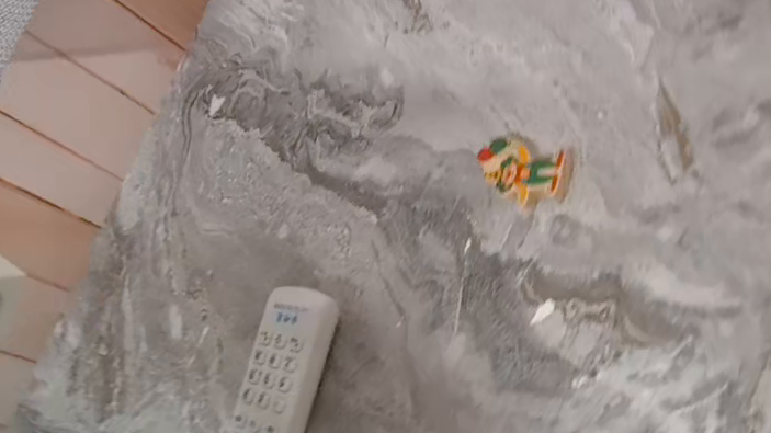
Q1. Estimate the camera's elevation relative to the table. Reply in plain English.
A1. It's 27.0 cm up.

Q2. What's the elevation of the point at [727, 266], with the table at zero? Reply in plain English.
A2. Its height is 0.0 cm.

